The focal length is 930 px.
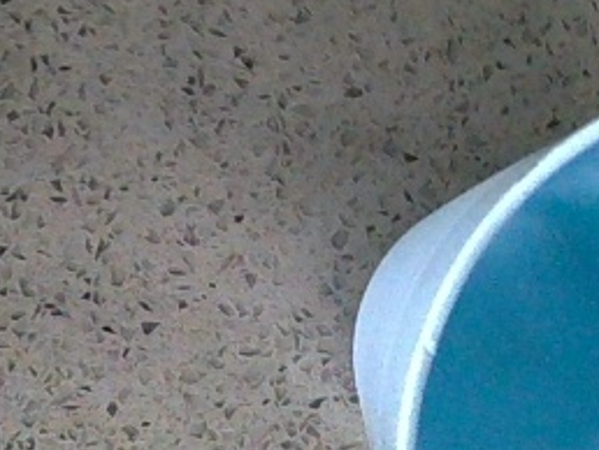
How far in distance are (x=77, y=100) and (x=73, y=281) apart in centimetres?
3.3

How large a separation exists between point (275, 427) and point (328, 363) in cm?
1.5

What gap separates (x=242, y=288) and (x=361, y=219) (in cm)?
2.5

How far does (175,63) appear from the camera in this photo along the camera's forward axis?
0.549 feet

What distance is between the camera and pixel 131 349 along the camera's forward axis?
0.542 feet

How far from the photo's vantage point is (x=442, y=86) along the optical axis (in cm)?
17.3

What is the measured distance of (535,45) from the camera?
0.176m

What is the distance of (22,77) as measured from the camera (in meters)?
0.164

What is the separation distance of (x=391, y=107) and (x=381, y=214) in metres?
0.020

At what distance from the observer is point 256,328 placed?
0.551 ft

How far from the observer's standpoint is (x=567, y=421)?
174 millimetres

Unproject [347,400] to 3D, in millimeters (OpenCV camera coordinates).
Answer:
(8, 32, 170)

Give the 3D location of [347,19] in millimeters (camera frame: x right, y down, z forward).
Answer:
(8, -38, 171)

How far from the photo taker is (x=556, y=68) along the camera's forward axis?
6.94 inches

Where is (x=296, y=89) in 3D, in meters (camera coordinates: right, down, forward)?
(-0.001, -0.025, 0.170)

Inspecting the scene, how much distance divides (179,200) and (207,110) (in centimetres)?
1.7

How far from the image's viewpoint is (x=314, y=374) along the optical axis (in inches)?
6.65

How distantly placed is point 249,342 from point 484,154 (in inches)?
2.17
